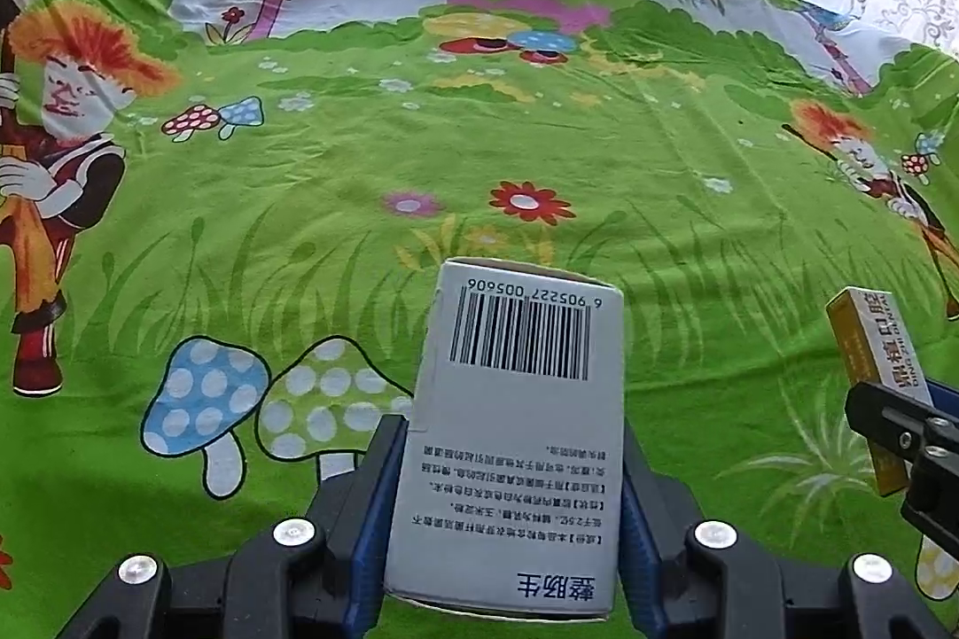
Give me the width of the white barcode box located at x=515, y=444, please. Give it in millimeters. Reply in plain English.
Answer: My estimate is 39 mm.
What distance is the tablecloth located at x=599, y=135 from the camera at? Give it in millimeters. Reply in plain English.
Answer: It's roughly 322 mm from the lens.
